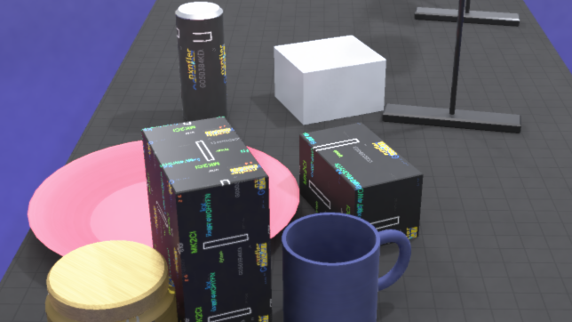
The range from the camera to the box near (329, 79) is 1018 mm.
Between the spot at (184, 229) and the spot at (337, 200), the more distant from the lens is the spot at (337, 200).
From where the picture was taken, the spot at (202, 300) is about 602 mm away.
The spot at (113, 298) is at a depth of 561 mm.
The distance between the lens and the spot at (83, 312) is 556 mm.
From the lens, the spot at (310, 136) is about 852 mm away.
